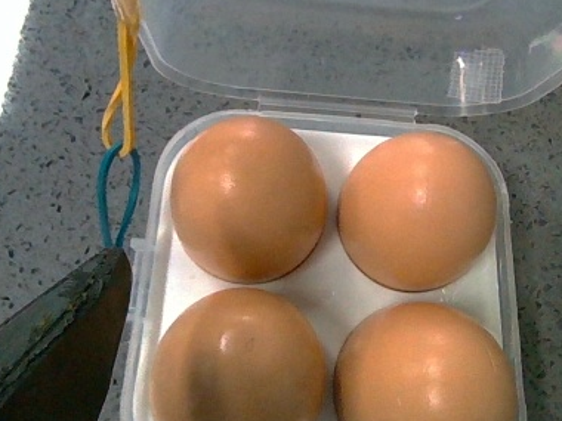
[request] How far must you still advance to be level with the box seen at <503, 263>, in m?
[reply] 0.047 m
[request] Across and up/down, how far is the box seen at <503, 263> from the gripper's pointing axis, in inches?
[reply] right 1.7 in, down 1.6 in
